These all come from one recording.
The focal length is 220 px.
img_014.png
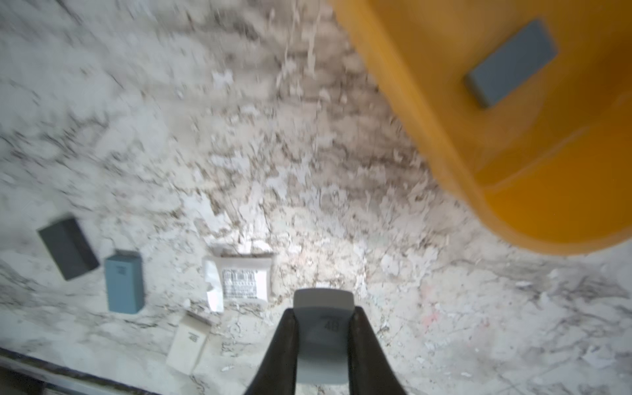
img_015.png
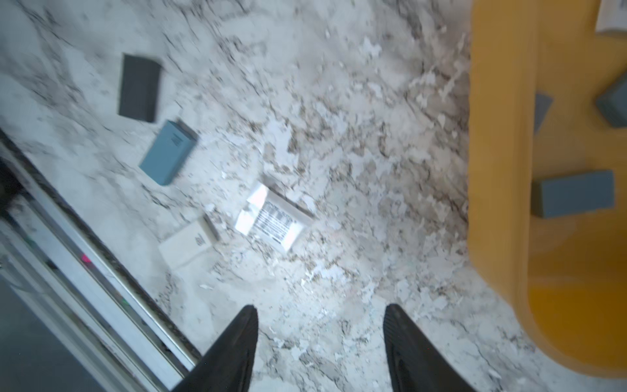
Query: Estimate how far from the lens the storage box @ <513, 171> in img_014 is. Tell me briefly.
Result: 15.2 centimetres from the camera.
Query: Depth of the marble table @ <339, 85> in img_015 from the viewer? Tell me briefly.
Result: Looks like 16.6 centimetres.
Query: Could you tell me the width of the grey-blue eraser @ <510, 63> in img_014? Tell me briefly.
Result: 2.6 centimetres or so.
